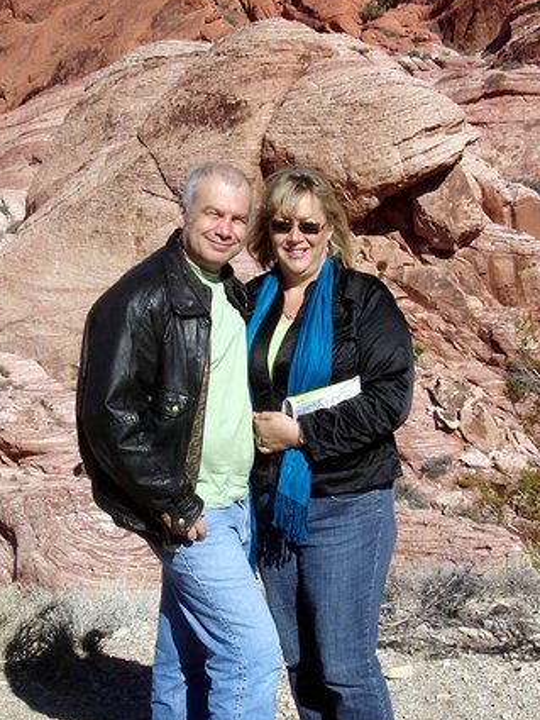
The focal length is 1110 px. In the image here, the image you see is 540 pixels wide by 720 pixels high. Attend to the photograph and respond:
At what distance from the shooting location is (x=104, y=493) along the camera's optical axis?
11.1 ft

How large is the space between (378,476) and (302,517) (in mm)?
284

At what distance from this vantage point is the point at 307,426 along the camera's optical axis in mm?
3471

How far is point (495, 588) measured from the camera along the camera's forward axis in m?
7.45

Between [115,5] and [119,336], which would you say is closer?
[119,336]

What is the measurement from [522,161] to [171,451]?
32055mm

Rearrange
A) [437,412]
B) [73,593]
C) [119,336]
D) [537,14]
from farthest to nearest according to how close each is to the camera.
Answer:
[537,14], [437,412], [73,593], [119,336]

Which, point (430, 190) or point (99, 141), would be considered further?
point (99, 141)

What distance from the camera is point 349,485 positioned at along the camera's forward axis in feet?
11.7

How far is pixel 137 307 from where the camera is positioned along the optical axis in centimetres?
324

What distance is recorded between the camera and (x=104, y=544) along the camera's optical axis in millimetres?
9974

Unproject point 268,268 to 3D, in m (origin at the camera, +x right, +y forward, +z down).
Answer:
(-0.01, 3.90, -0.32)

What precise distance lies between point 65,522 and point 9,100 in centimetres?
4721

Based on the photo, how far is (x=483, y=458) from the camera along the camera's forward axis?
13779 mm

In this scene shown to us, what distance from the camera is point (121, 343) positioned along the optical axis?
10.5ft

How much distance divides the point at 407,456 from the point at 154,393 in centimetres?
1072

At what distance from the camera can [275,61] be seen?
16.0m

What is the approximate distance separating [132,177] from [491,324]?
5.55 m

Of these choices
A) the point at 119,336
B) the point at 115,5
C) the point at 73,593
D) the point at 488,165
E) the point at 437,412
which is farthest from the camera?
the point at 115,5

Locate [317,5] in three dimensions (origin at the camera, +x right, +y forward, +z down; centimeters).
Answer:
(215, 5233, -1617)

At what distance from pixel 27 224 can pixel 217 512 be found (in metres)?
15.3

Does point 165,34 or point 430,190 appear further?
point 165,34

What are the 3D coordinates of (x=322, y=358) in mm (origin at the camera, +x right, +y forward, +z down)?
(163, 3494, -4)
